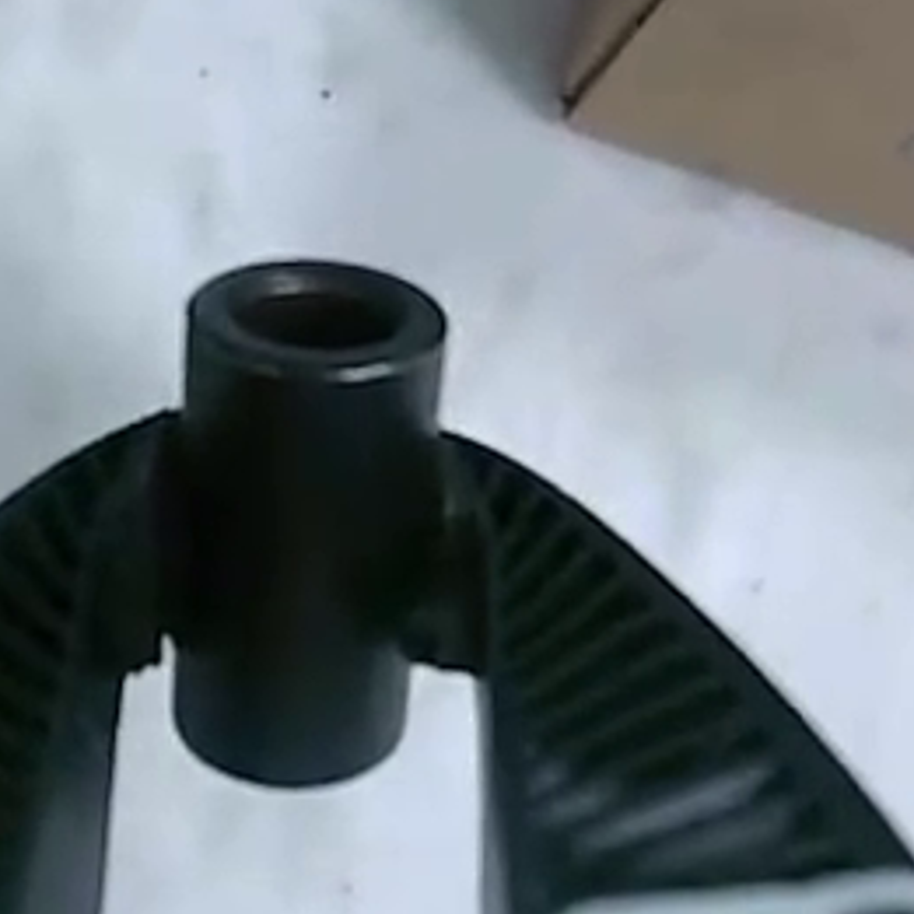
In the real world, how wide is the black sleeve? Around 2.3 centimeters
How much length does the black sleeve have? Around 4.0 centimeters
